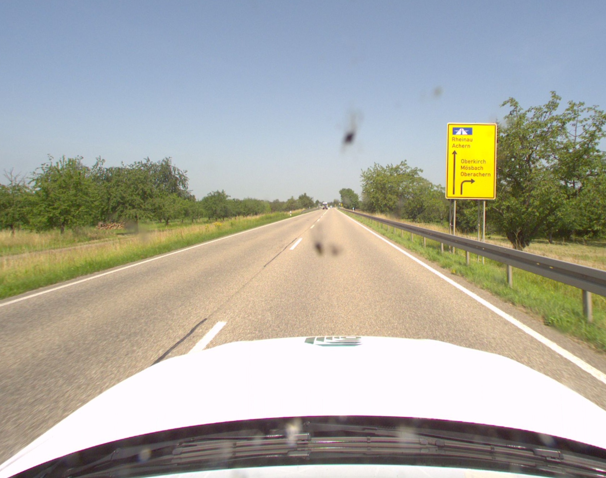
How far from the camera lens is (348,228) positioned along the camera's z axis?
78.1 ft

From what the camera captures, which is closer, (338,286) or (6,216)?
(338,286)

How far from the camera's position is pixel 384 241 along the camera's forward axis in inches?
581

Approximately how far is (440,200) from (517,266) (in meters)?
33.1

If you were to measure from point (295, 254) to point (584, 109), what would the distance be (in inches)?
445

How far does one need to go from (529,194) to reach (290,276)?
9.49 meters

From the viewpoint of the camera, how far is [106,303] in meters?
5.93

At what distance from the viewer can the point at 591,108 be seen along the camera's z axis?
11.2 metres

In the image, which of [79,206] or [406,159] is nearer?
[79,206]

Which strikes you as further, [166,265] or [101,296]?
[166,265]

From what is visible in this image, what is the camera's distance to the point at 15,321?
5143 millimetres

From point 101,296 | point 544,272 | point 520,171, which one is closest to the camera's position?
point 544,272

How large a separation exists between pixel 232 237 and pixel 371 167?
42.0 m

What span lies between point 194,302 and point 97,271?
4.37m

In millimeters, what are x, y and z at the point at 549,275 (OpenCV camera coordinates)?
(3641, 540, 4934)

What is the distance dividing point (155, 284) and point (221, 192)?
61.5 m

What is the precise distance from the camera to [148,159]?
231 ft

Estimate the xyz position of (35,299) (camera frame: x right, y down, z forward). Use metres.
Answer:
(-4.48, 0.98, 6.34)

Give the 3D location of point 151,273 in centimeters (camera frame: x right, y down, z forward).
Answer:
(-351, 77, 853)

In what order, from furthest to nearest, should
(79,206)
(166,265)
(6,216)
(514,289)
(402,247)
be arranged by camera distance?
(6,216) → (79,206) → (402,247) → (166,265) → (514,289)

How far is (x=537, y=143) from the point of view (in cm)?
1232

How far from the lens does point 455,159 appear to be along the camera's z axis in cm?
1153

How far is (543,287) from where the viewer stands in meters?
6.86
